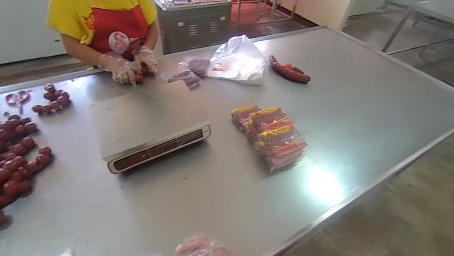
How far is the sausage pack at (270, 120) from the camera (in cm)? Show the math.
Endpoints: (252, 124), (286, 114)
True span: about 13.1 cm
Span in the image = sqrt((286 - 252)^2 + (124 - 114)^2) = 35 px
Focal length: about 210 px
Depth = focal length * true span / span in the image = 210 * 13.1 / 35 = 78.6 cm
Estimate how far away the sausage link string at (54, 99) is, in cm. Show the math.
Endpoints: (54, 85), (37, 114)
True span: about 13.6 cm
Span in the image = sqrt((54 - 37)^2 + (114 - 85)^2) = 34 px
Depth = focal length * true span / span in the image = 210 * 13.6 / 34 = 84.0 cm
